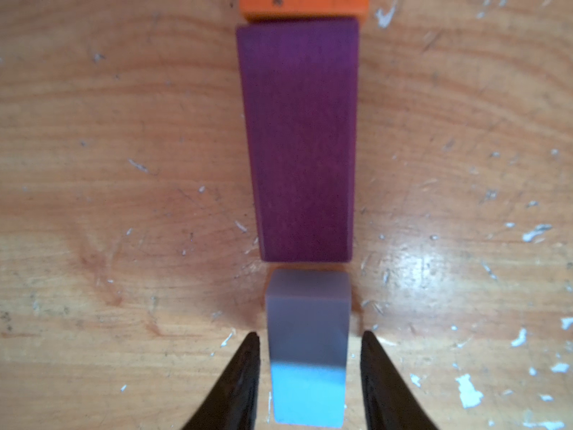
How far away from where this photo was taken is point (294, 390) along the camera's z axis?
3.58 inches

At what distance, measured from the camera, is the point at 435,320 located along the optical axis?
0.091 metres

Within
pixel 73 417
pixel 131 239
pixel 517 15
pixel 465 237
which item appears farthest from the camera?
pixel 73 417

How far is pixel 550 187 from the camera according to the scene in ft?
0.224

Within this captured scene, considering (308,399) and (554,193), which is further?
(308,399)

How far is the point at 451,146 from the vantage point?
6.9 cm

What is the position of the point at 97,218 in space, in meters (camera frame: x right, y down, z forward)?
(-0.070, 0.001, 0.097)

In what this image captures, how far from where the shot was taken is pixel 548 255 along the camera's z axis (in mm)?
76

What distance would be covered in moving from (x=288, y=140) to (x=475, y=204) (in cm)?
6.4

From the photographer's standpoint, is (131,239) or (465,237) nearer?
(465,237)

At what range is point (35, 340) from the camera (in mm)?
126

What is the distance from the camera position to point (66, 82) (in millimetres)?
81

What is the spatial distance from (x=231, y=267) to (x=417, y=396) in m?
0.100

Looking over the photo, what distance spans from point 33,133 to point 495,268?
16.5 centimetres

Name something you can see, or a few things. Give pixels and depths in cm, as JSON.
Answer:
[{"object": "small light-blue wooden block", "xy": [307, 316], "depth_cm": 8.1}]

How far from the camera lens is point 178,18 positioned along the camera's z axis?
0.227 feet

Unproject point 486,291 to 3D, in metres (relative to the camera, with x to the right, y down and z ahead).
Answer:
(0.075, 0.027, 0.084)

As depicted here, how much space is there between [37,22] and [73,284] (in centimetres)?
8.8
